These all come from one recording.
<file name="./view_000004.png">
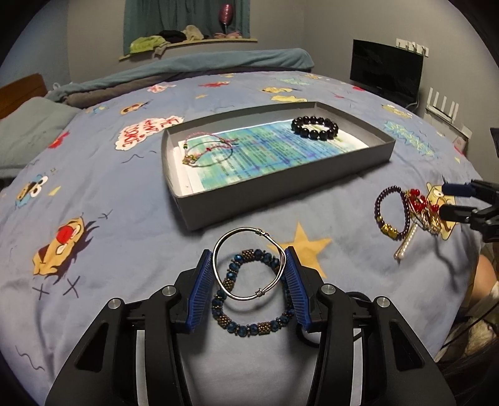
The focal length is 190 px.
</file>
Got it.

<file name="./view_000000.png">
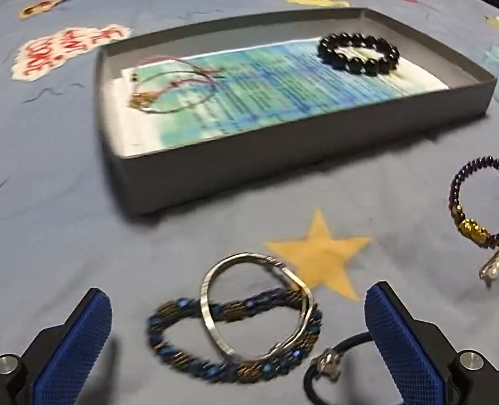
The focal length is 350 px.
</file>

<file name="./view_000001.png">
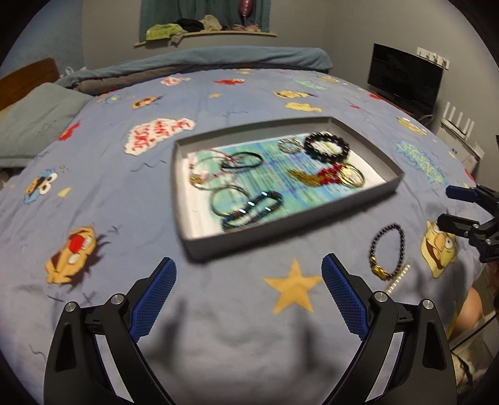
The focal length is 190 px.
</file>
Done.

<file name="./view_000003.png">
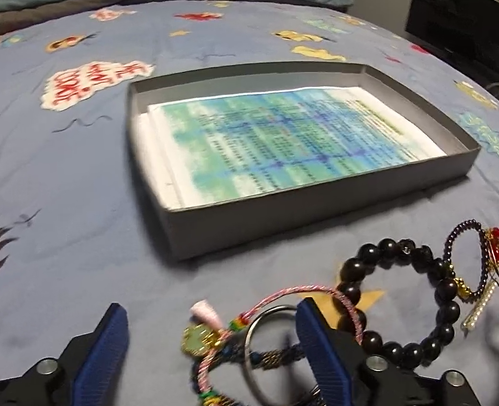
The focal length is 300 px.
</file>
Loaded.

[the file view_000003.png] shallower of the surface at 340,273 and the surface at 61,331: the surface at 61,331
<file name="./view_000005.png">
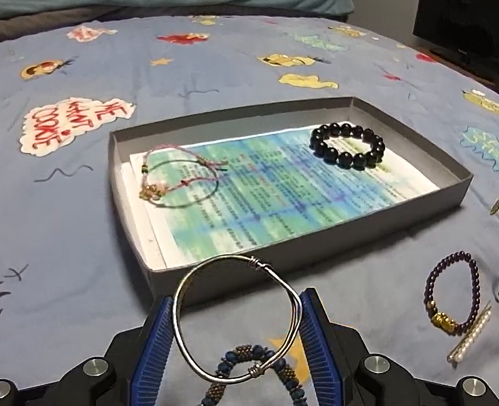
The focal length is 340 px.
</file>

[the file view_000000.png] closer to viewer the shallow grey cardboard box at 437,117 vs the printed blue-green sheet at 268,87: the shallow grey cardboard box
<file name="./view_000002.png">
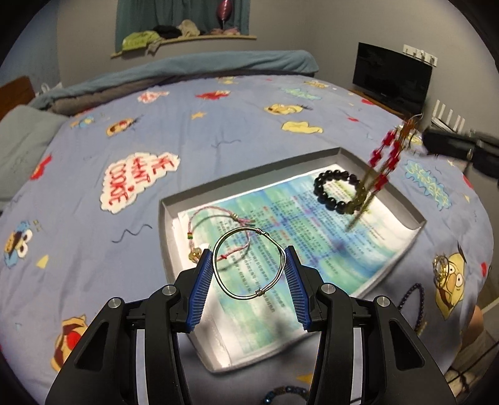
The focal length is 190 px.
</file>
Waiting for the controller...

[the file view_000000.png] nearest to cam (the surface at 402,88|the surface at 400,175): the surface at 400,175
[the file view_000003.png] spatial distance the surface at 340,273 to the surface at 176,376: 0.101 m
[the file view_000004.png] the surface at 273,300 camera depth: 0.119 m
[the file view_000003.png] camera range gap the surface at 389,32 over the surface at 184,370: 0.786 m
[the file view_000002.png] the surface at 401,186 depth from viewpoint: 0.275 m
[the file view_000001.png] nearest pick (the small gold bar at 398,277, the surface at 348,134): the small gold bar at 398,277
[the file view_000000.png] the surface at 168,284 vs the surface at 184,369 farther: the surface at 168,284
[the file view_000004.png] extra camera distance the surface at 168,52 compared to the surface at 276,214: 1.306 m
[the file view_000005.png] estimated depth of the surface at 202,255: 0.222 m
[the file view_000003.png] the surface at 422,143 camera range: 0.273 m
